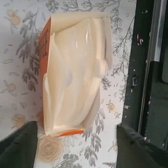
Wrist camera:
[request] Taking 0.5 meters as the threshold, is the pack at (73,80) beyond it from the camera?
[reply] No
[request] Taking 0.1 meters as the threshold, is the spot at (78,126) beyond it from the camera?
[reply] Yes
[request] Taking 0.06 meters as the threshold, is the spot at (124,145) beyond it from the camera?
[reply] Yes
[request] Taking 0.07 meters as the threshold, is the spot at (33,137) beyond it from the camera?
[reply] Yes
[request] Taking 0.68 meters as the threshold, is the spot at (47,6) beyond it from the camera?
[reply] No
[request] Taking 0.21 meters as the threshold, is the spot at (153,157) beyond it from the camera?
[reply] No
